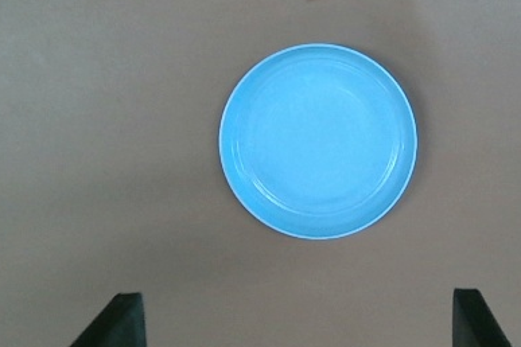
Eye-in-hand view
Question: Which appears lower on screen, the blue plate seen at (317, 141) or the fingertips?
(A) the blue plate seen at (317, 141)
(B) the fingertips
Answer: B

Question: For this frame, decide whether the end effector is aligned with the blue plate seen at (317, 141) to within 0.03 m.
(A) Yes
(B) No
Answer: A

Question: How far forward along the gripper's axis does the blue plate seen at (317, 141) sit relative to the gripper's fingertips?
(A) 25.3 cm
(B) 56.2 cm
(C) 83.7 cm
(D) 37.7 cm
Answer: D

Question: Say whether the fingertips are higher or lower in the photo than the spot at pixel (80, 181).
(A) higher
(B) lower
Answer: B

